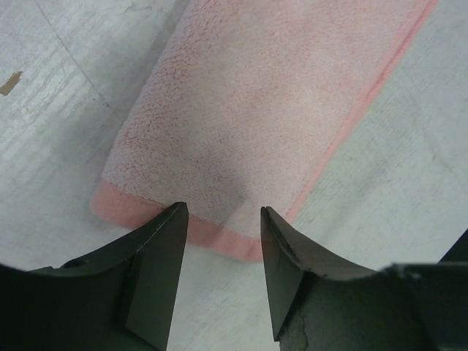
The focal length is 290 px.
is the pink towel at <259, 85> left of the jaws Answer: No
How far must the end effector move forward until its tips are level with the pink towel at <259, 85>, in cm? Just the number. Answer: 5.6
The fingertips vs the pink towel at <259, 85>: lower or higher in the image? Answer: Lower
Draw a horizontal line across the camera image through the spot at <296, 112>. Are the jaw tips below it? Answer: Yes
